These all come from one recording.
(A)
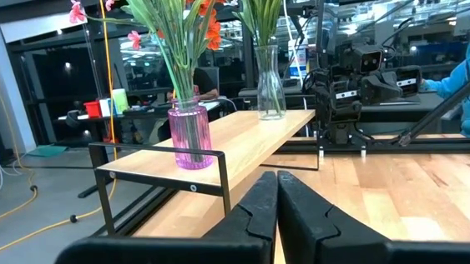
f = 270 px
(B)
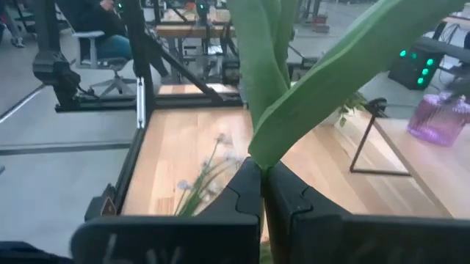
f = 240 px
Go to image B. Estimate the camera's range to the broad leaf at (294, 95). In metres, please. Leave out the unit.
0.08

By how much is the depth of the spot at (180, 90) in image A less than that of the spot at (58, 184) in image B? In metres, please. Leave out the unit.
1.22

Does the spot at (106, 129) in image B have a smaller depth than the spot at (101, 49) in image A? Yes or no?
yes

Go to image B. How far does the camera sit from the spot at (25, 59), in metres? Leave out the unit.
3.43

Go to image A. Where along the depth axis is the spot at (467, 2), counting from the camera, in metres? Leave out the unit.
2.94

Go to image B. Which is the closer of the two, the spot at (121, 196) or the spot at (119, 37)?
spot at (121, 196)

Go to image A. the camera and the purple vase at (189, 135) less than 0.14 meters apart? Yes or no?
no

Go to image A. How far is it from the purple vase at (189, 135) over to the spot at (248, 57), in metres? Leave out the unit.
0.96

